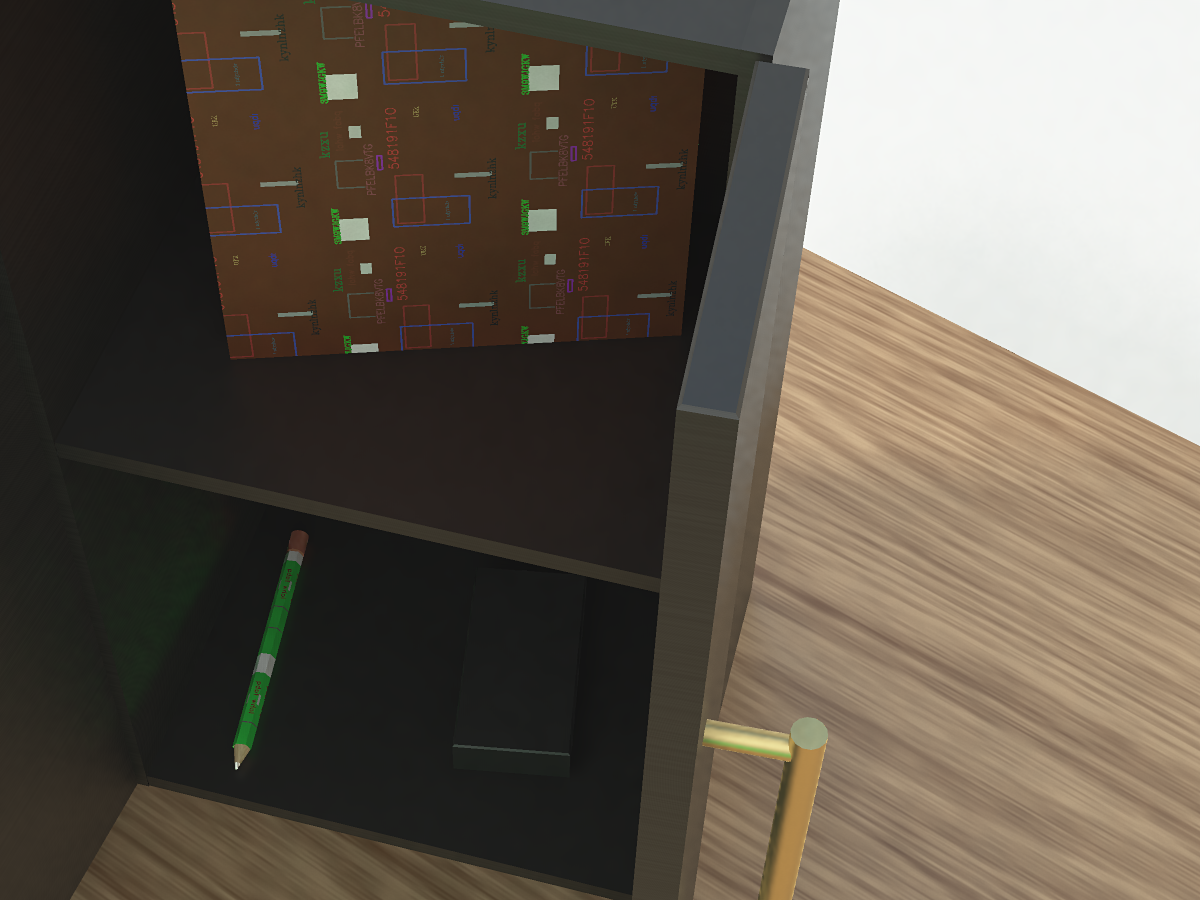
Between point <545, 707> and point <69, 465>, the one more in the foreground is point <69, 465>.
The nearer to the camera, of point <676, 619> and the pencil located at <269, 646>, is point <676, 619>.
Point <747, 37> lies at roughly 540 mm from the camera.
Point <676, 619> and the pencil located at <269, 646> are 482 mm apart.
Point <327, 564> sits 1015 mm from the camera.
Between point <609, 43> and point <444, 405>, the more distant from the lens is point <444, 405>.
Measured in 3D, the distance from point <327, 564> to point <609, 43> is 512 mm.
